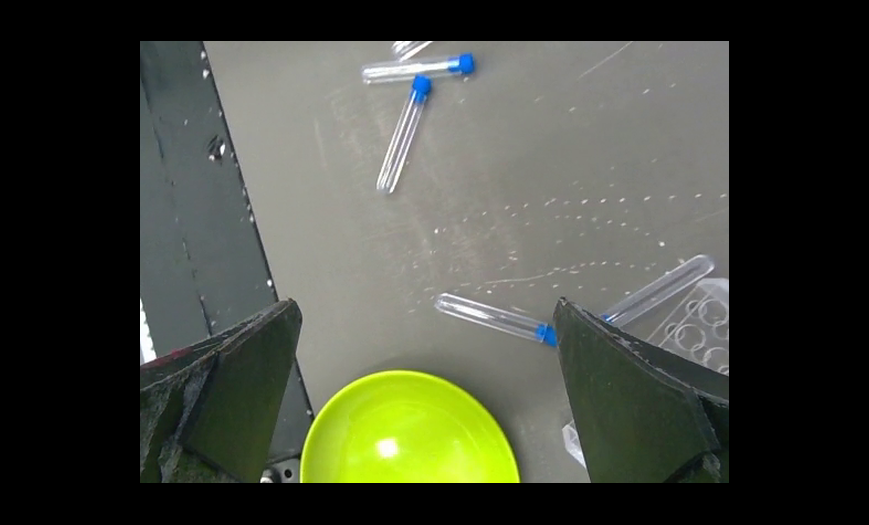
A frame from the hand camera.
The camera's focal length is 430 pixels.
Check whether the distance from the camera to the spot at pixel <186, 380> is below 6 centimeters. no
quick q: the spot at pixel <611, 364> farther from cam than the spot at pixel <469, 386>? no
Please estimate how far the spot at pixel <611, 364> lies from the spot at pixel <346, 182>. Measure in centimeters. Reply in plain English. ~26 centimeters
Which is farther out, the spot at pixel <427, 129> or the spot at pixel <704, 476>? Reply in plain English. The more distant is the spot at pixel <427, 129>.
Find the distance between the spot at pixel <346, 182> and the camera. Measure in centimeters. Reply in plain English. Roughly 33 centimeters.
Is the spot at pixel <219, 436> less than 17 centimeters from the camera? yes
